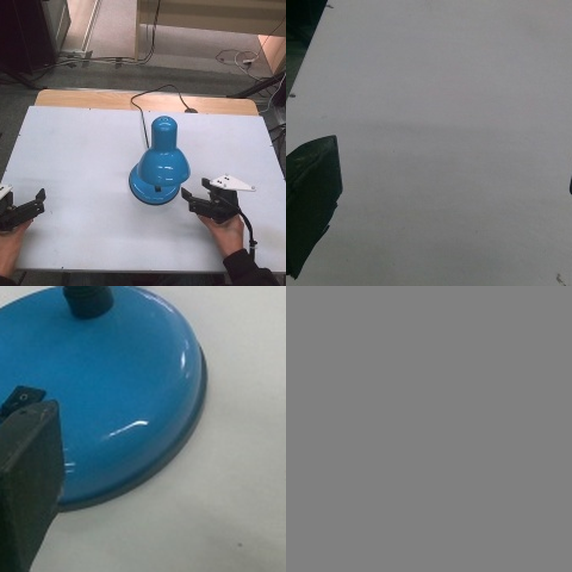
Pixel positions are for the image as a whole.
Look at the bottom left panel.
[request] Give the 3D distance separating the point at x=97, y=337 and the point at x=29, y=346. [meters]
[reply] Approximately 0.035 m.
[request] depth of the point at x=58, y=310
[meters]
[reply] 0.202 m or so.
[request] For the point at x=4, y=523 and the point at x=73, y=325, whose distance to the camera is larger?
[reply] The point at x=73, y=325, by depth.
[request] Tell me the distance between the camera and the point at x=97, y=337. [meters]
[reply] 0.184 m.
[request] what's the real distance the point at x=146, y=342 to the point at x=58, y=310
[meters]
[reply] Around 0.059 m, point to point.
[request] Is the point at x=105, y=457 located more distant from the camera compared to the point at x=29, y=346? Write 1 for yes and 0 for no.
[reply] 0
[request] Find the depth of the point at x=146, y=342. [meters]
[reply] The camera is 0.177 m from the point at x=146, y=342.
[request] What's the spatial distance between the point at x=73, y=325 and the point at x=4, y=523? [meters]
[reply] Approximately 0.142 m.
